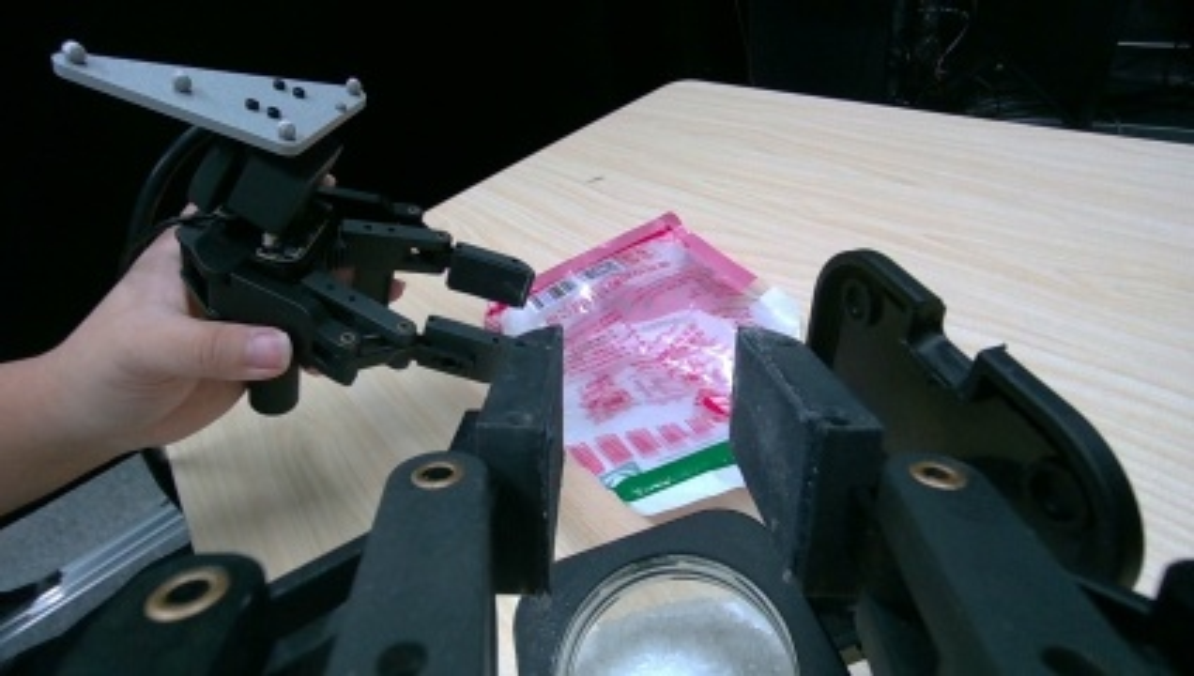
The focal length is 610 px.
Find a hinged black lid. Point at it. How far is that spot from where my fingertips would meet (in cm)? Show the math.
Where the fingertips would meet: at (644, 373), depth ≈ 11.2 cm
Hinged black lid: at (972, 409), depth ≈ 9.5 cm
Ahead = object depth - fingertip depth = 9.5 - 11.2 = -1.7 cm
Right of the fingertips ≈ 5.0 cm
Down from the fingertips ≈ 0.5 cm
Straight-line distance = sqrt(ahead^2 + right^2 + down^2) = sqrt((-1.7)^2 + 5.0^2 + 0.5^2) = 5.3 cm
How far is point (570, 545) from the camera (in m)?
0.27
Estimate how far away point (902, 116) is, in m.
0.51
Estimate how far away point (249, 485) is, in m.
0.34
